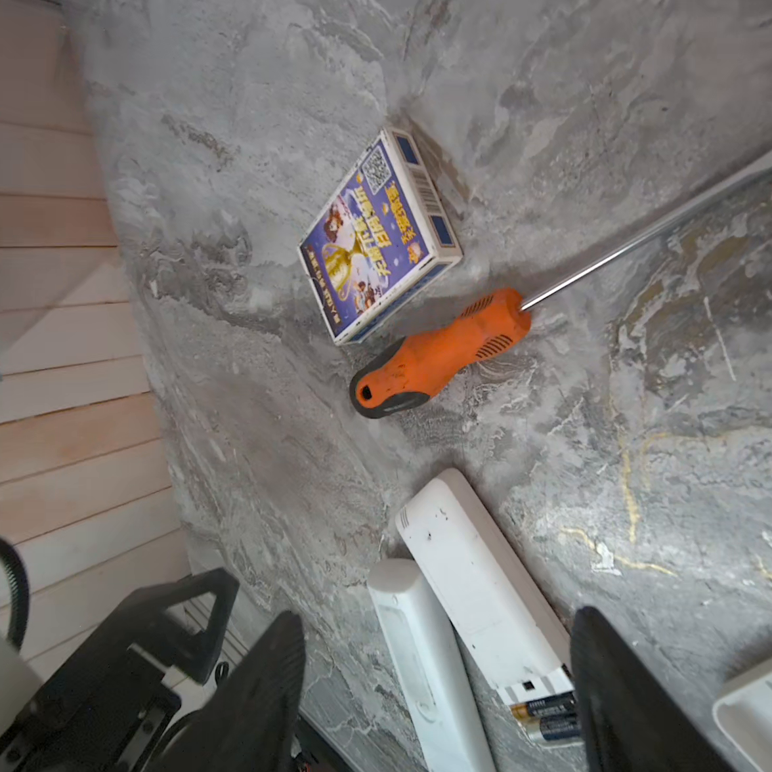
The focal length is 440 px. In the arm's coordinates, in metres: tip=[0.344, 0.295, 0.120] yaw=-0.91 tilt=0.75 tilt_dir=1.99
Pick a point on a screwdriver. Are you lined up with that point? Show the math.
Screwdriver: pixel (419, 364)
Going straight down, the gripper lands at: (614, 459)
Gap right in the image ~ -0.078 m
Gap up in the image ~ 0.028 m
Image right, in the arm's axes = (cos(yaw), sin(yaw)) = (cos(-0.91), sin(-0.91)) = (0.614, -0.790)
Image up, in the arm's axes = (-sin(yaw), cos(yaw)) = (0.790, 0.614)
Move = gap right * image right + gap up * image up = -0.078 * (0.614, -0.790) + 0.028 * (0.790, 0.614) = (-0.026, 0.079) m
Goal = tip + move = (0.344, 0.295) + (-0.026, 0.079) = (0.318, 0.374) m
Distance to move = sqrt((-0.026)**2 + 0.079**2) = 0.083 m
Lined up (within 0.02 m)? 0.083 >= 0.02, so no
